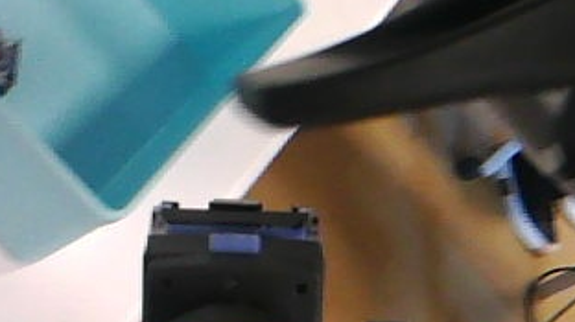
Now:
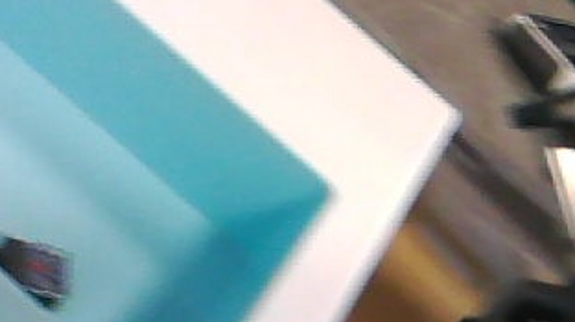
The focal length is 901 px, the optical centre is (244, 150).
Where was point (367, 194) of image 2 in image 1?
[335, 20]
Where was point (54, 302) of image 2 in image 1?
[1, 89]
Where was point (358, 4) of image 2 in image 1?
out of view
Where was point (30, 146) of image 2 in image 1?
out of view
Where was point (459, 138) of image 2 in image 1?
out of view
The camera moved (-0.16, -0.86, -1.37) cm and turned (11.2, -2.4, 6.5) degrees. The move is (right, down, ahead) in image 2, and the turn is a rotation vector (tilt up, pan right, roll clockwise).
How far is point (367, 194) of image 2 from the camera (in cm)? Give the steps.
Match in image 1: (335, 20)
Lens distortion: small
Corrected for the turn = (335, 20) rotated by (-11.2, 2.4, -6.5) degrees = (367, 185)
Disparity in y = 185 - 194 = -9 px, too small to triangulate
Estimated depth ≈ 80.9 cm
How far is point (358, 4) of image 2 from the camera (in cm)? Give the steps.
Match in image 1: out of view, so can't triangulate
Estimated depth ≈ 101.3 cm
